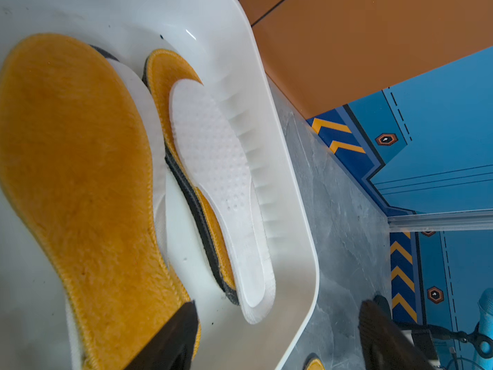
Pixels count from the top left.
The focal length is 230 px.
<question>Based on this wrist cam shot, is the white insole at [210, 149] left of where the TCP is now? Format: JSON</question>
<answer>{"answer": true}</answer>
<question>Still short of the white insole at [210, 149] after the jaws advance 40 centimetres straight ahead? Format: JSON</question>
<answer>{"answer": false}</answer>
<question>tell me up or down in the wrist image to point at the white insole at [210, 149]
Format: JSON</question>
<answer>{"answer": "up"}</answer>
